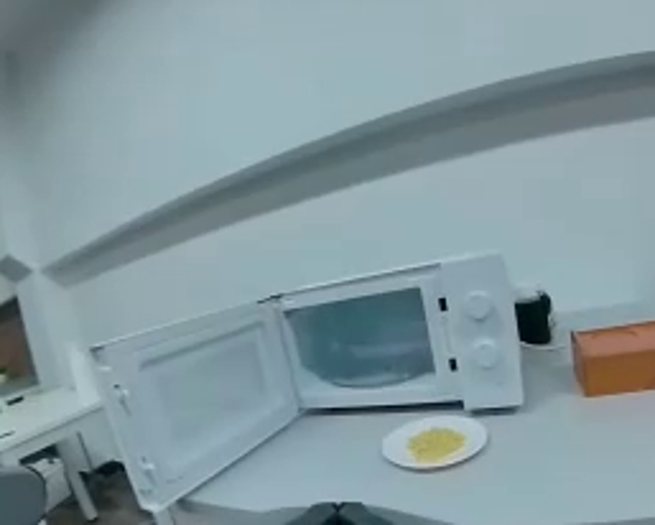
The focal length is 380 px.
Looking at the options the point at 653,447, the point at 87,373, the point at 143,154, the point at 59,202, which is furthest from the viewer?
the point at 59,202

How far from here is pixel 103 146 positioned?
73.76 inches

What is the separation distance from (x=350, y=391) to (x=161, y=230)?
1.552m

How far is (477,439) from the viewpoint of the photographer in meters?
0.483

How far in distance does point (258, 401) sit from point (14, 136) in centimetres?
291.2

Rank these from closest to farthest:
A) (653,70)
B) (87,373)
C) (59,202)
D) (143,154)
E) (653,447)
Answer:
1. (653,447)
2. (653,70)
3. (87,373)
4. (143,154)
5. (59,202)

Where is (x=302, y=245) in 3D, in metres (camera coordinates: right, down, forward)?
(-0.103, -0.068, 1.559)

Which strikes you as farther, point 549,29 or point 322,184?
point 322,184

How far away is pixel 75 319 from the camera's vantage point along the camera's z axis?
2370mm

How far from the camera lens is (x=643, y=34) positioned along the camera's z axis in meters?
0.865

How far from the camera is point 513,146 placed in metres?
1.195

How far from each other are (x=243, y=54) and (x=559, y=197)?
128.0cm

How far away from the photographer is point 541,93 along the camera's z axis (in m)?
1.124

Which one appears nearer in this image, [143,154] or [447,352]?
[447,352]

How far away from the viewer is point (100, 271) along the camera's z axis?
2.179 metres

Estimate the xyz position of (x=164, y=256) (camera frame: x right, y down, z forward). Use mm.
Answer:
(-838, -44, 1914)

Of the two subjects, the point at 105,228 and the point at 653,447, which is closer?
the point at 653,447

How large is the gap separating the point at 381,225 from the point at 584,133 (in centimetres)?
76.4

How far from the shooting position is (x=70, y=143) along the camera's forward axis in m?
2.019

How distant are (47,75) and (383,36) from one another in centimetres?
225.3

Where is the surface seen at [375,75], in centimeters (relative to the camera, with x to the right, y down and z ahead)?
(15.6, -62.6, 123.1)

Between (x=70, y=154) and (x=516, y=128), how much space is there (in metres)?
2.285

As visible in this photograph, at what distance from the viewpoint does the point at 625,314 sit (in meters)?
1.029
